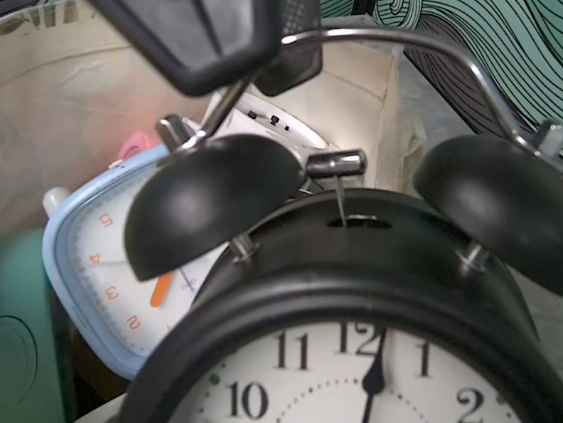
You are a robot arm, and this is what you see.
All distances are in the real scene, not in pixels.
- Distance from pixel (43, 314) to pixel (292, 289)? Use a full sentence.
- Pixel (292, 289) and pixel (43, 314) sit about 7.0 inches from each other.
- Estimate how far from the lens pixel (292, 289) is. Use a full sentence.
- Along the camera's viewing axis, pixel (292, 289) is 3.2 inches out.
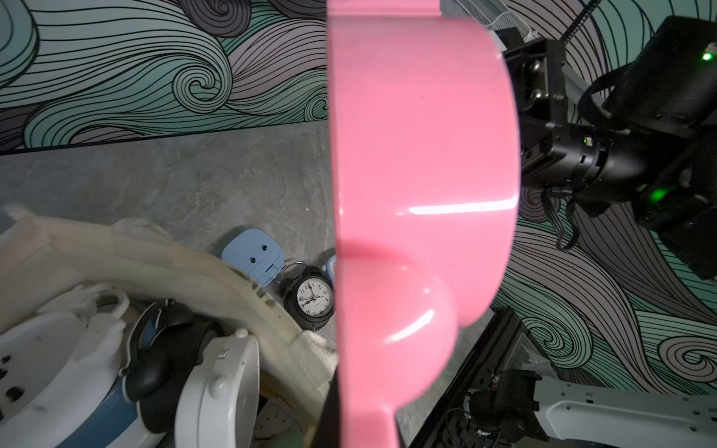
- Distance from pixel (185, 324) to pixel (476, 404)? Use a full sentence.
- Pixel (476, 404) and pixel (185, 324) sit about 19.5 inches from each other.
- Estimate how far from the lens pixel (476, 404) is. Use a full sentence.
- Along the camera's viewing axis, pixel (476, 404) is 18.1 inches out.
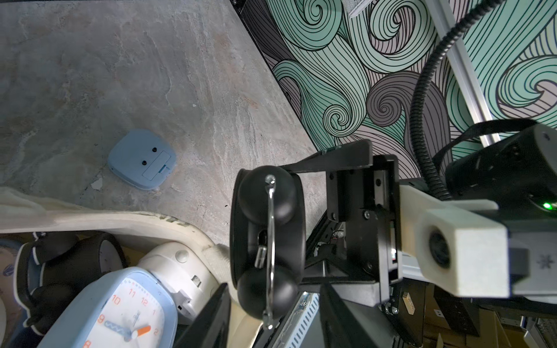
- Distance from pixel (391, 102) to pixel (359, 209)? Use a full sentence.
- Pixel (359, 209) and pixel (391, 102) sit about 20.6 inches from each other.
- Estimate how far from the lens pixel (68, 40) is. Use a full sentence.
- Along the camera's viewing axis, pixel (68, 40) is 14.1 inches out.
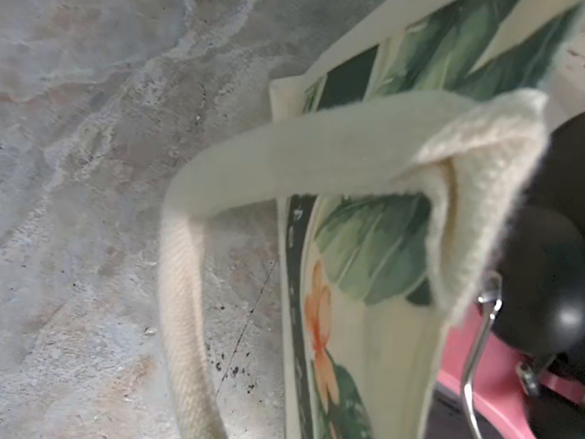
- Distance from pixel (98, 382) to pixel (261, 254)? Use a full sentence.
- Pixel (261, 254) and pixel (98, 382) sit about 4.5 inches from each other.
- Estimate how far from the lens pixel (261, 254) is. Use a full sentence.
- Along the camera's viewing axis, pixel (261, 254) is 12.9 inches out.
